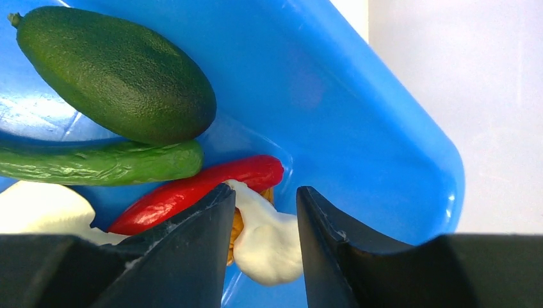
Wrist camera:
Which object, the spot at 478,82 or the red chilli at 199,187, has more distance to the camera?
the spot at 478,82
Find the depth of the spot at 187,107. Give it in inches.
5.7 inches
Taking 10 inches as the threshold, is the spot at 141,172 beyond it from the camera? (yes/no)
no
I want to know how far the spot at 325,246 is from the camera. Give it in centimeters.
7.4 centimeters
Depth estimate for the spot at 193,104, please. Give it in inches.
5.8 inches
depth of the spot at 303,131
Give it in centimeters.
19.3 centimeters
